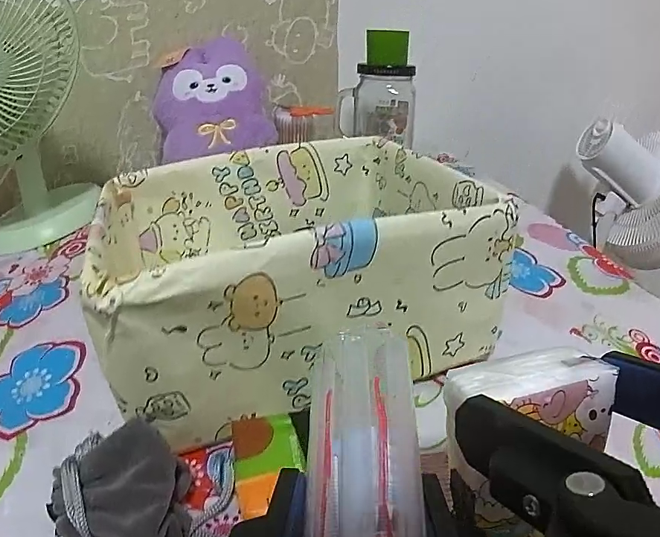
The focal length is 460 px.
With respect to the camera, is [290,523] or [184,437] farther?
[184,437]

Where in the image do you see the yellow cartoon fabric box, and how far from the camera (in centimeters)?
[298, 284], 17.4 centimeters

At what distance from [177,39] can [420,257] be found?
1.794ft

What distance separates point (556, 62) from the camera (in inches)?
28.08

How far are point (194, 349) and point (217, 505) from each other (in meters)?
0.07

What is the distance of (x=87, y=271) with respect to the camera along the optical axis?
0.519ft

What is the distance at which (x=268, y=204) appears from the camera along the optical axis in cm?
31.5

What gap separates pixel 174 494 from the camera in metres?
0.16

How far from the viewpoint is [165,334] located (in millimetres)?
159

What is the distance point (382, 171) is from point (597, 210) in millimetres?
565

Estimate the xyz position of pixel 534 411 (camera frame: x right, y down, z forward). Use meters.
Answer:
(0.055, 0.037, 0.110)

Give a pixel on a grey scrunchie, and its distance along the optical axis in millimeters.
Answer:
(120, 493), 144 millimeters

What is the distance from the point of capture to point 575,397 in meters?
0.11

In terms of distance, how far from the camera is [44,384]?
24.7 cm

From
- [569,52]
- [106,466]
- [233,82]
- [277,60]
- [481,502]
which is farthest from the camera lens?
[569,52]

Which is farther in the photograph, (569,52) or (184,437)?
(569,52)

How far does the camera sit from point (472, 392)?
0.12 metres

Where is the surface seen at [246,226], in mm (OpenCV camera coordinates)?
(-57, -30, 313)

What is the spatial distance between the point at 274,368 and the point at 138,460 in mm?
69
